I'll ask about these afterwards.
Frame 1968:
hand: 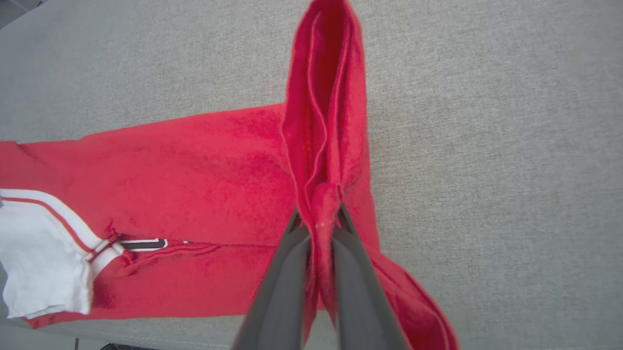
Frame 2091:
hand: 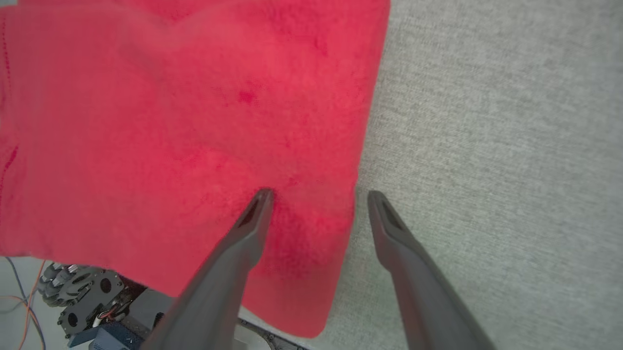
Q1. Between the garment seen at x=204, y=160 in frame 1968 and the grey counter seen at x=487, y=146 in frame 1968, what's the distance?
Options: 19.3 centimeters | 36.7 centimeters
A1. 19.3 centimeters

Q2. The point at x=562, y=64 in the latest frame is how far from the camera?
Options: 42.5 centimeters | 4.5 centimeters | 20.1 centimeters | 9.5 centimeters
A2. 9.5 centimeters

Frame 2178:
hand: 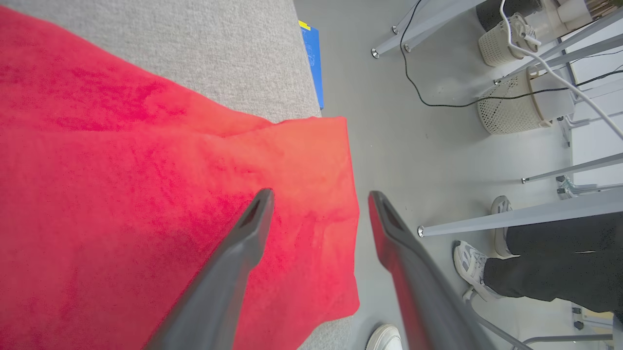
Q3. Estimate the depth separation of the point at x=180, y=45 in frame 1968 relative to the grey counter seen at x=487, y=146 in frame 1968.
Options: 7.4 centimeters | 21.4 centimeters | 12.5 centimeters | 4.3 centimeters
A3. 7.4 centimeters

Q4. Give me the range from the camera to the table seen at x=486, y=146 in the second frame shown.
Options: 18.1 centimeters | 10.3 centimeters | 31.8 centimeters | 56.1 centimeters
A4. 10.3 centimeters

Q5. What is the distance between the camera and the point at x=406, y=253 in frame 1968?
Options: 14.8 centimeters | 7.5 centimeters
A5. 14.8 centimeters

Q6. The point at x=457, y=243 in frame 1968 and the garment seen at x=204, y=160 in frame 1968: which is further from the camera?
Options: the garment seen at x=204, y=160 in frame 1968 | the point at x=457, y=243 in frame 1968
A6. the garment seen at x=204, y=160 in frame 1968

